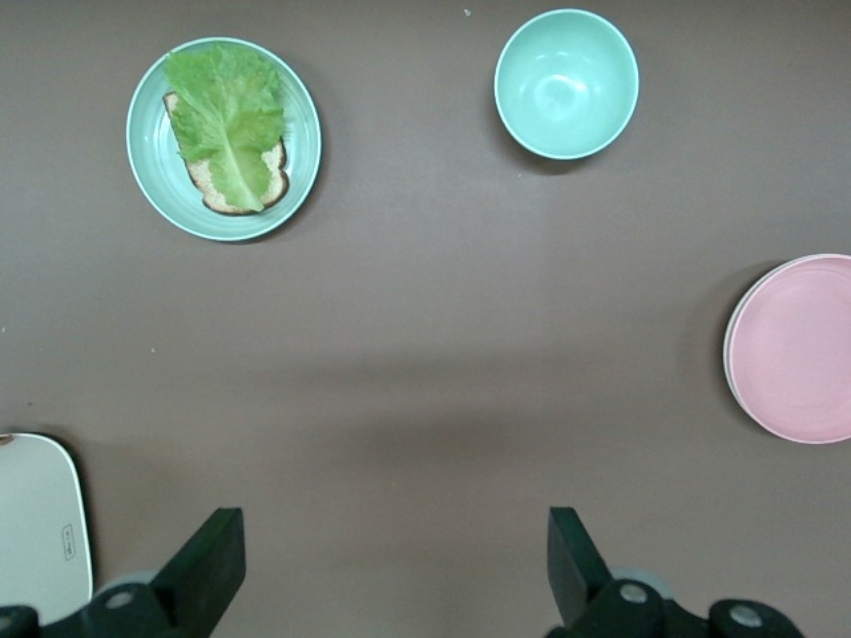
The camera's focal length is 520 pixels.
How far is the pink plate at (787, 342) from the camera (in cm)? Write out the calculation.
True size ≈ 18.6 cm
Opposite edges: (787, 263), (787, 437)
Size in the image = 437 - 263 = 174 px
Depth = focal length * true size / size in the image = 520 * 18.6 / 174 = 55.6 cm
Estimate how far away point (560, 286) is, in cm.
55.3
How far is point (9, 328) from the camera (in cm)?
57.2
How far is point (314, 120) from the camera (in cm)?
51.9
